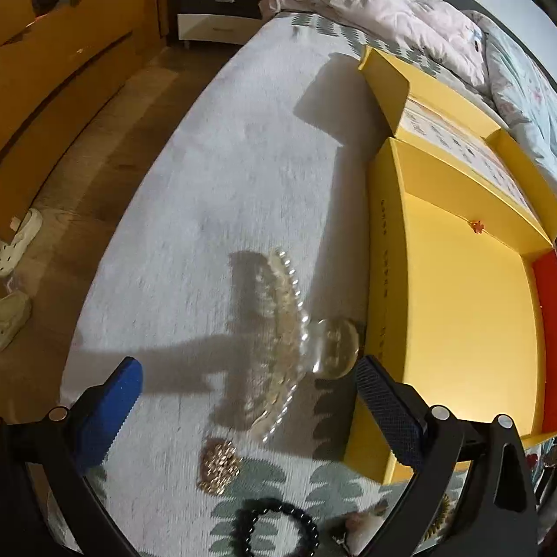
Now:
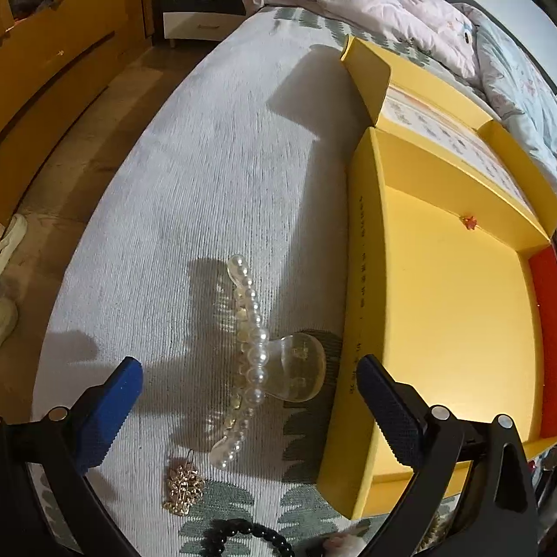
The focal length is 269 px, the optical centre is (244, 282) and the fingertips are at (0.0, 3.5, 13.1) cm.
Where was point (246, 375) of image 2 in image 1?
[289, 353]
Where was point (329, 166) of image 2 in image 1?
[352, 171]
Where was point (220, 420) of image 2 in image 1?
[259, 398]
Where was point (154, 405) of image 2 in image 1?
[195, 386]
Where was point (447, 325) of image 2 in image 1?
[460, 322]
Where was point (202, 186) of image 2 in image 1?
[238, 184]
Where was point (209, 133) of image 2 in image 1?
[241, 134]
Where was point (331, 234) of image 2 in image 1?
[357, 233]
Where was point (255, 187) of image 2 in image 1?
[289, 187]
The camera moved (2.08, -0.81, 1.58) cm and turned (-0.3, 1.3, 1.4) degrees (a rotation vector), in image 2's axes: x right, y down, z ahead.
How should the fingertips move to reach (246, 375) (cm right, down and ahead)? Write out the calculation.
Match in image 1: (289, 353)
Lens distortion: small
Without the rotation = (289, 353) rotated by (0.3, -1.3, -1.4) degrees = (284, 350)
Shift in x = 284 - 246 = 38 px
Pixels from centre = 284 - 244 = 40 px
Depth = (focal length * move right - pixels from centre * move ahead) / shift = (269 * 2.08 - 40 * 1.58) / 38 = (559.52 - 63.2) / 38 = 496.32 / 38 = 13.1 cm
Right of the camera ≈ 0.1 cm
Down from the camera ≈ 4.7 cm
Offset = (right, down, depth) - fingertips = (0.1, 4.7, 13.1) - (0.0, 3.5, 13.1) = (0.1, 1.2, 0.0) cm
If I closed now, would that point be between the fingertips? maybe
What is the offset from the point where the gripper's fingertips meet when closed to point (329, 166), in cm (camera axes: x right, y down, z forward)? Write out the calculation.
Match in image 1: (352, 171)
Lens distortion: too large to triangulate
Depth by eye ≈ 20.1 cm
Right of the camera ≈ 7.0 cm
Down from the camera ≈ -9.6 cm
Offset = (right, down, depth) - fingertips = (7.0, -9.6, 20.1) - (0.0, 3.5, 13.1) = (7.0, -13.1, 7.0) cm
If I closed now, would that point be between the fingertips? no
